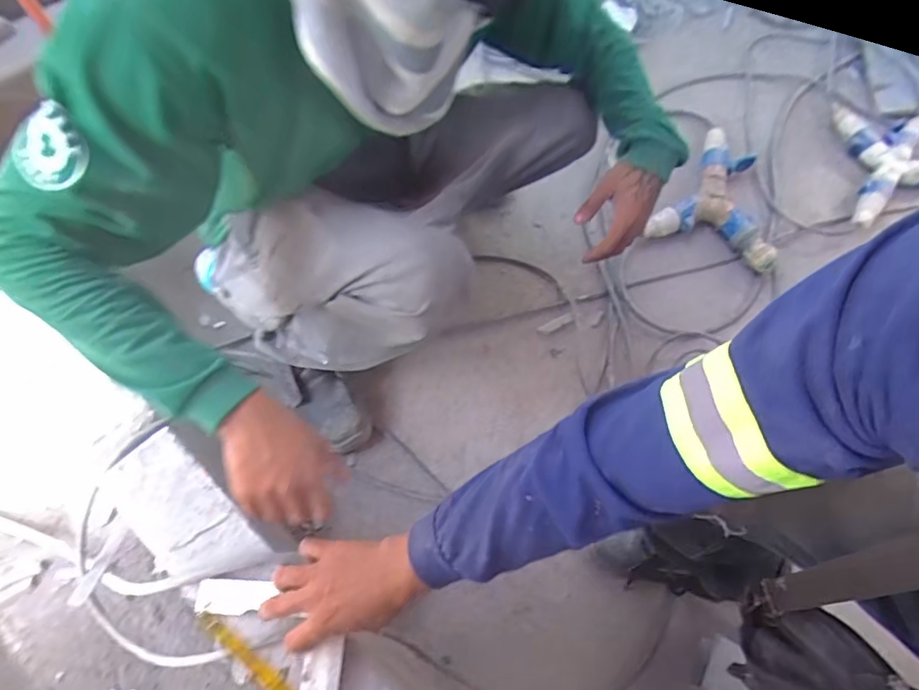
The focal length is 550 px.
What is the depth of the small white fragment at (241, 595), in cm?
60.5
